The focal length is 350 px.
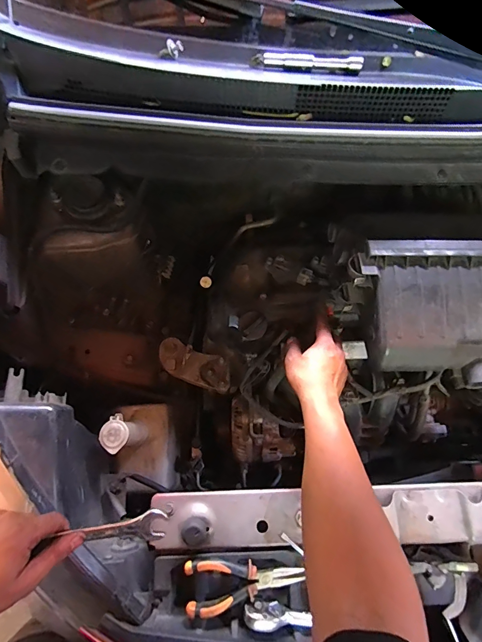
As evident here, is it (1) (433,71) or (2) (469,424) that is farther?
(2) (469,424)

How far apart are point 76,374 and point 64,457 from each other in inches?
8.03

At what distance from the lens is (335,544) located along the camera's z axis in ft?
1.02

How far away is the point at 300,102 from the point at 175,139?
0.18 m

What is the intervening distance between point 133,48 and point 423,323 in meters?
0.54

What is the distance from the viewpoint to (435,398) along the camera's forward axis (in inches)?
25.57

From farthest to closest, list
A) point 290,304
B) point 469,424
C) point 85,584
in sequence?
point 469,424, point 290,304, point 85,584

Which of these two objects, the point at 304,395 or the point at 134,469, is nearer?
the point at 304,395

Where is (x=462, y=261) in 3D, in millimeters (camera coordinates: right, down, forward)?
(306, -82, 483)

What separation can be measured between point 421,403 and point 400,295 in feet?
0.71

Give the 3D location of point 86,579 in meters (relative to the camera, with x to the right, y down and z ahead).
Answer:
(-0.192, 0.322, 0.436)

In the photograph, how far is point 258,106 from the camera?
466mm

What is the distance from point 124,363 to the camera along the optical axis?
2.268 ft

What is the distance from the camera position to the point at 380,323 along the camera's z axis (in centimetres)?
47.6

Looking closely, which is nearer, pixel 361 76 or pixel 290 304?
pixel 361 76

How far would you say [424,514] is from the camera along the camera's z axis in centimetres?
47.6

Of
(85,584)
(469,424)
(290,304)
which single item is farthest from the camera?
(469,424)

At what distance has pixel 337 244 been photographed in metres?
0.59

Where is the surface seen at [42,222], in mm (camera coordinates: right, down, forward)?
(-334, -166, 589)

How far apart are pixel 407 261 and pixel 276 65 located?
0.31m

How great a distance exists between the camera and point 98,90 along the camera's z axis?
1.561 ft

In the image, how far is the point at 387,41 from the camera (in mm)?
457

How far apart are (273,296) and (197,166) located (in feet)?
0.80
